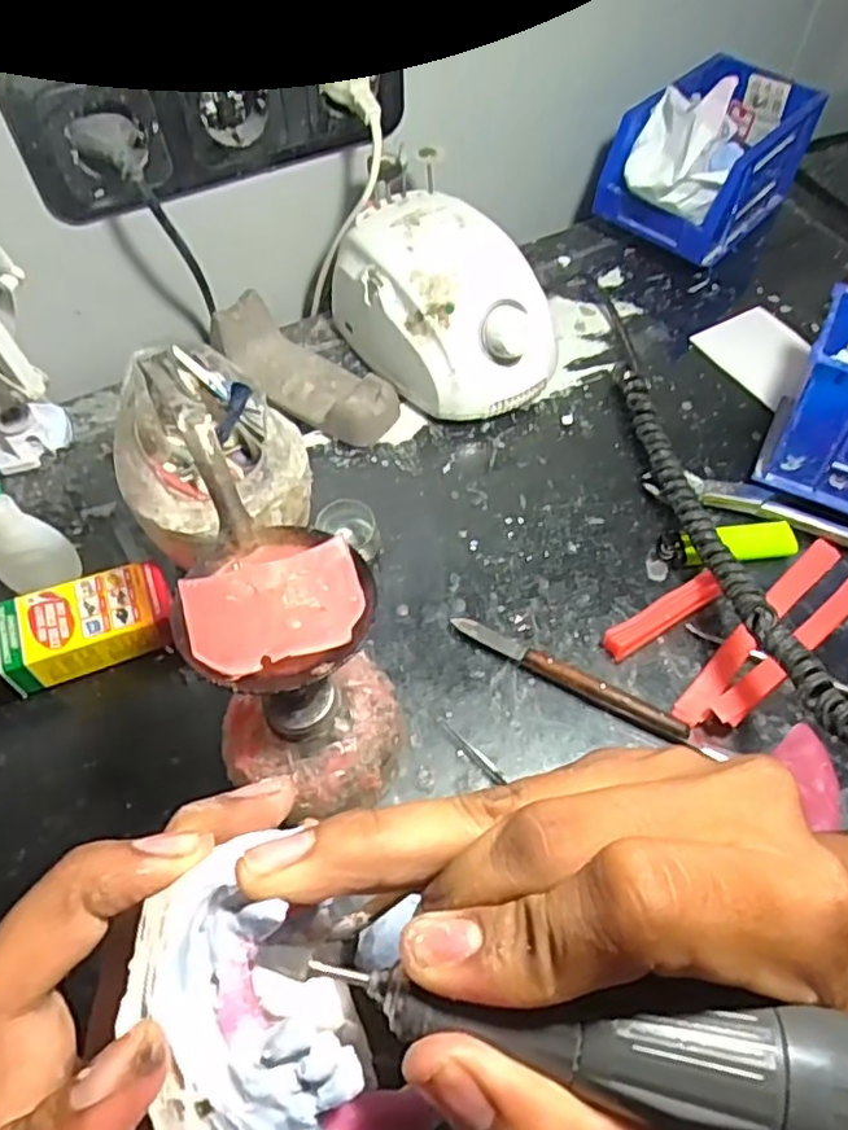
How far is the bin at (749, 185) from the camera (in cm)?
58.1
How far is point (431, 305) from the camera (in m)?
0.433
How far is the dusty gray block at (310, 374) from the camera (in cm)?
46.4
